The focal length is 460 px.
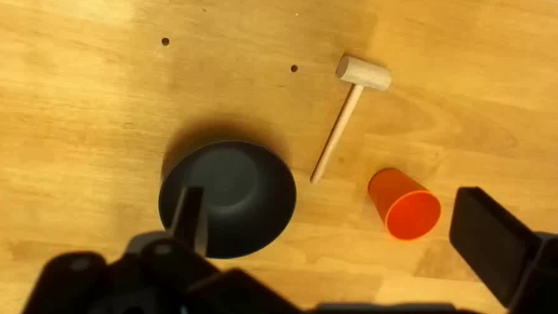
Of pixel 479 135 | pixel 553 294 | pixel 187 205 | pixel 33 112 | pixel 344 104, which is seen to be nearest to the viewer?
pixel 553 294

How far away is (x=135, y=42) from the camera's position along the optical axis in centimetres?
52.0

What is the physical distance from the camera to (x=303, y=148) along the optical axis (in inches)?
24.49

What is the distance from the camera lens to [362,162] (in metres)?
0.650

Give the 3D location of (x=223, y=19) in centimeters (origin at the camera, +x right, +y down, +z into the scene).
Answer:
(-6.5, -16.0, 52.8)

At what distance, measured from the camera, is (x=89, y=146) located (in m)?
0.564

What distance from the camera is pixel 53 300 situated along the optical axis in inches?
3.60

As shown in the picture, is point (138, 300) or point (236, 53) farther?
point (236, 53)

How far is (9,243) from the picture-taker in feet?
1.971

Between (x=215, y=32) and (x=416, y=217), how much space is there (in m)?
0.372

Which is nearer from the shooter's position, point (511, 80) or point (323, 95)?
point (323, 95)

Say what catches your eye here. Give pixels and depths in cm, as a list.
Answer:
- mallet (344, 115): 60.2 cm

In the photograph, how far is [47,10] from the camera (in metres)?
0.487

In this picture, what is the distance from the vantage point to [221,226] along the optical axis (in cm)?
63.5

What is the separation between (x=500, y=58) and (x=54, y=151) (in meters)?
0.586

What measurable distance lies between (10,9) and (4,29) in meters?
0.023

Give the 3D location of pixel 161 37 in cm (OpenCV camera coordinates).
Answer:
(-13.7, -13.9, 52.3)

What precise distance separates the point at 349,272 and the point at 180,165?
0.340 m
